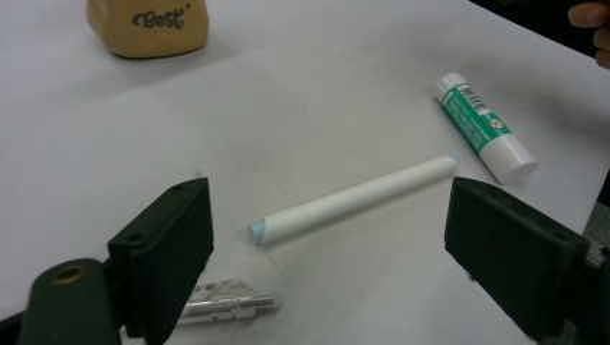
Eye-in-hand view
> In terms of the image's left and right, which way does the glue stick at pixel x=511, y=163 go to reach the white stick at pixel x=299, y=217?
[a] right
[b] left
b
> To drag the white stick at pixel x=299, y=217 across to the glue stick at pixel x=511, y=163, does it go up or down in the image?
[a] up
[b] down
a
